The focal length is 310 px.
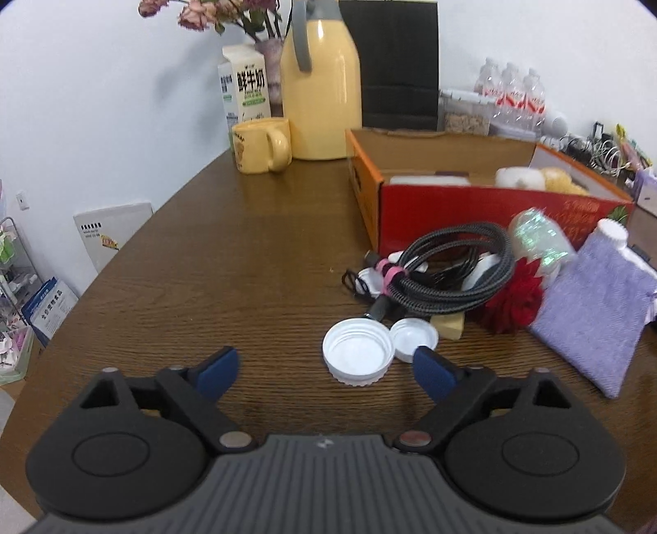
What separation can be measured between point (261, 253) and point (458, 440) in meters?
0.247

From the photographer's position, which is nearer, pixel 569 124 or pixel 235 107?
pixel 235 107

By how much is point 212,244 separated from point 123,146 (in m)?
0.749

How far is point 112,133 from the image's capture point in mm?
695

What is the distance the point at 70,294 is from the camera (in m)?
1.091

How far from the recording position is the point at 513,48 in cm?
49.7

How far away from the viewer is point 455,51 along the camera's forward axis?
0.537 meters

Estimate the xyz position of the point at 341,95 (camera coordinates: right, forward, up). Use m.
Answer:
(0.024, 0.436, 0.290)

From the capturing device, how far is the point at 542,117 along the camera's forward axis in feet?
1.808

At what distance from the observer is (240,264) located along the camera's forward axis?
0.269 metres

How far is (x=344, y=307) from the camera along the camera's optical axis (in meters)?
0.217

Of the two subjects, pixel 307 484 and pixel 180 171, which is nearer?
pixel 307 484

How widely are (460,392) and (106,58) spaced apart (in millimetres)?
1063

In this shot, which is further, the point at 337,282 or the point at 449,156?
the point at 449,156

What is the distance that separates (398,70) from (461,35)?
237mm

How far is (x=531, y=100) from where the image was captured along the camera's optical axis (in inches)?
21.02

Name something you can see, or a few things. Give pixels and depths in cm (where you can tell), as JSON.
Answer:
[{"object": "coiled black cable", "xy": [452, 267]}, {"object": "yellow jug", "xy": [322, 86], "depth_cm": 42.0}, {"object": "red flower", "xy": [515, 302], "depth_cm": 16.2}, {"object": "shiny wrapped ball", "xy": [540, 240], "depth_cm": 18.5}, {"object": "large white lid", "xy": [356, 356], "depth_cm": 16.6}, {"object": "purple pouch", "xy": [591, 306]}]

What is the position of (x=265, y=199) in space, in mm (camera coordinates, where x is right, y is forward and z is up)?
(-78, 379, 96)
